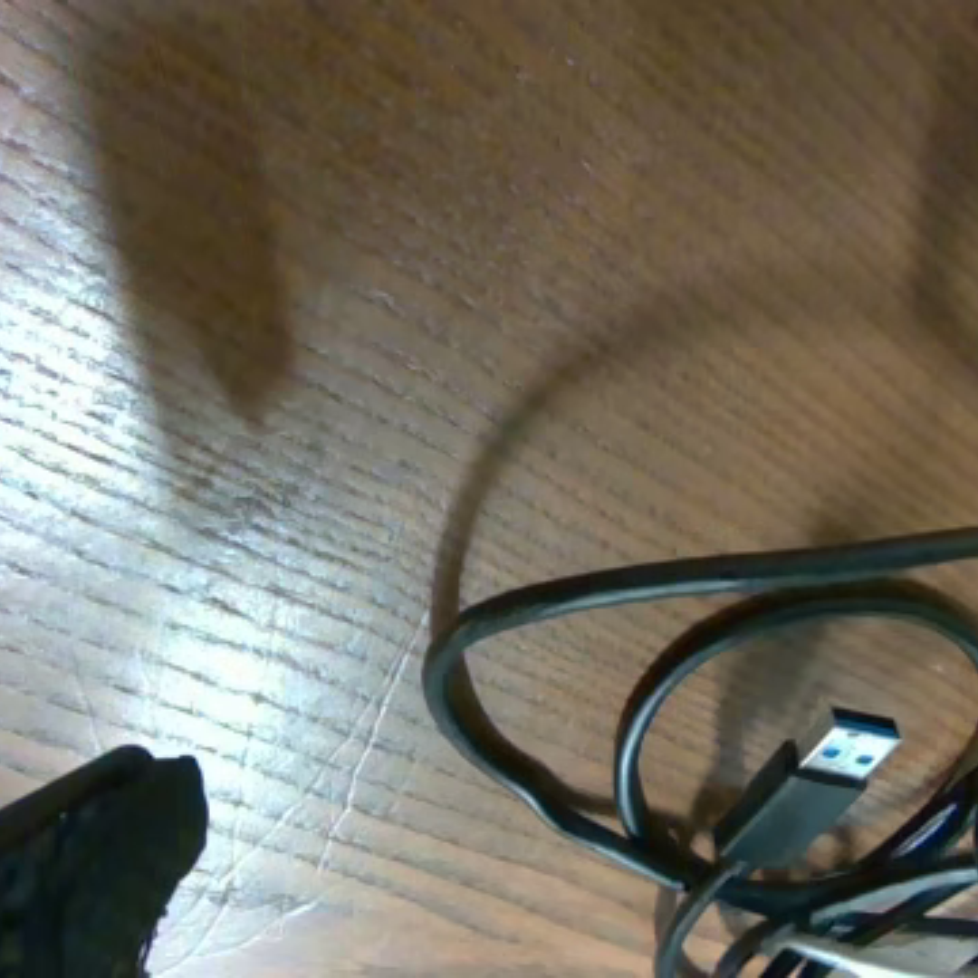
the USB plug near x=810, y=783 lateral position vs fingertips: right by 4 centimeters
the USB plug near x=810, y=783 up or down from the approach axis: down
